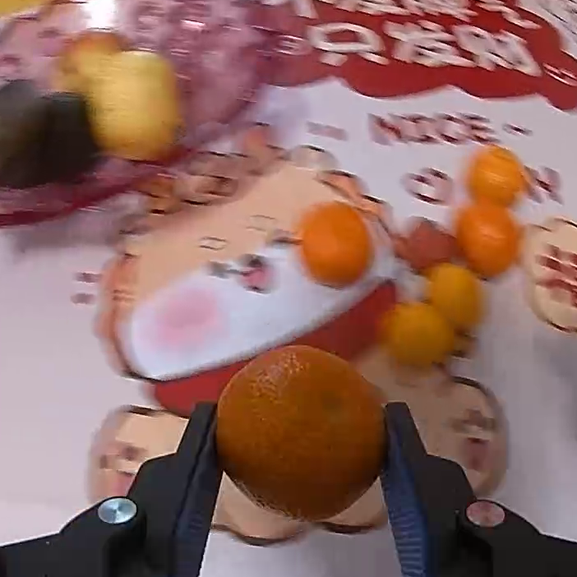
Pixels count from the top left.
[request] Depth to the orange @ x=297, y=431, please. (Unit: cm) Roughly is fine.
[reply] About 10cm.
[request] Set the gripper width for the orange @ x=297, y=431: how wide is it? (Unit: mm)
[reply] About 38mm.
